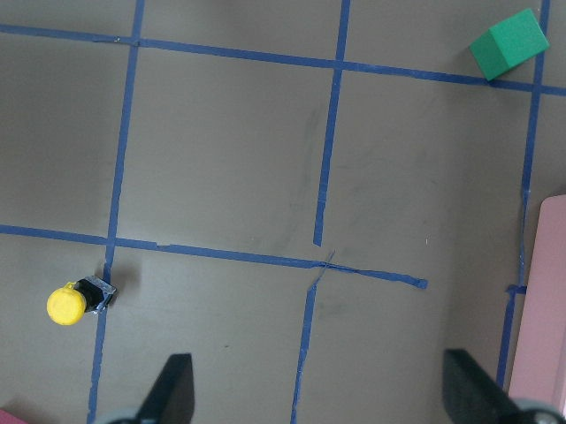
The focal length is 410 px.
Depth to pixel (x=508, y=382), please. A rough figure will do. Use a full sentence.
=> The distance from the camera to pixel (x=508, y=382) is 0.48 meters.
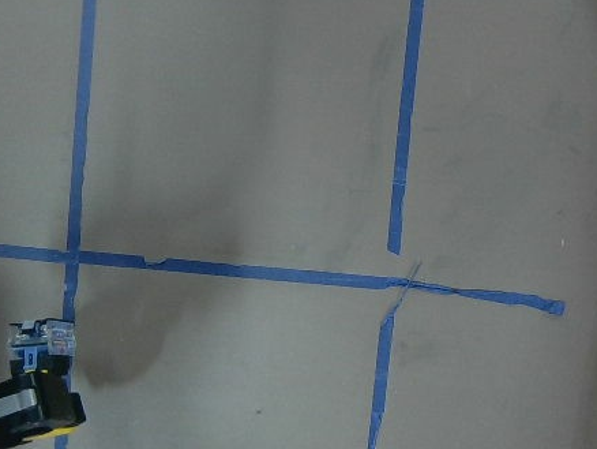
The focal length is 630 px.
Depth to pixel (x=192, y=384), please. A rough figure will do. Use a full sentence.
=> The distance from the camera to pixel (x=192, y=384) is 0.49 meters.
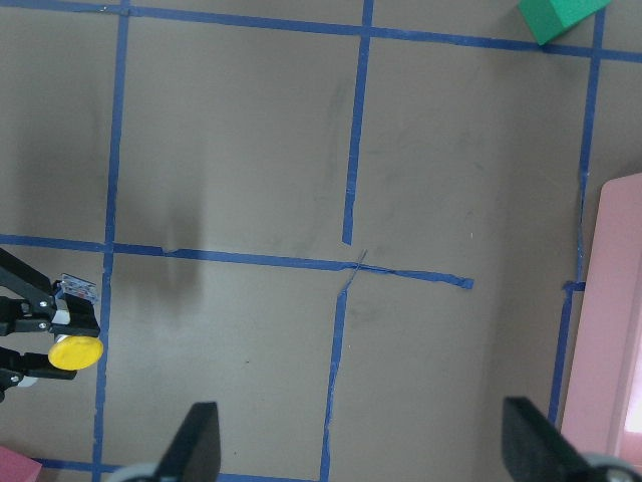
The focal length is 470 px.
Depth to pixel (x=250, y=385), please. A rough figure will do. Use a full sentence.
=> The distance from the camera to pixel (x=250, y=385) is 0.49 meters.
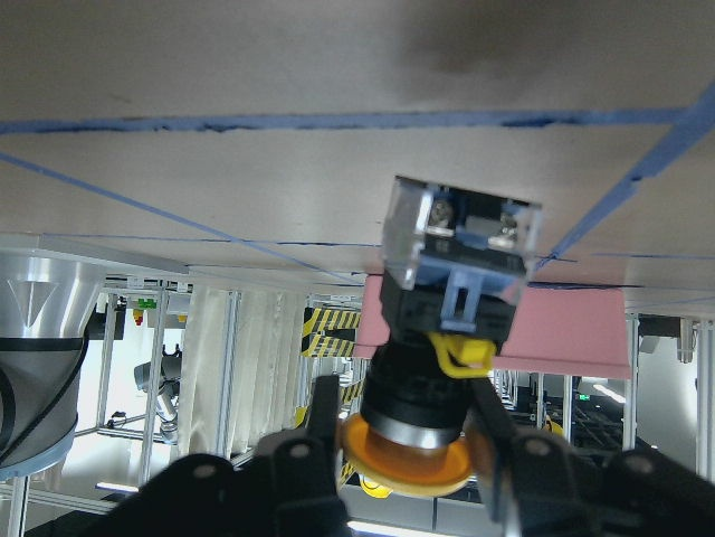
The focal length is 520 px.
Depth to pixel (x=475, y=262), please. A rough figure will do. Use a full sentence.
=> The distance from the camera to pixel (x=475, y=262) is 0.12 meters.
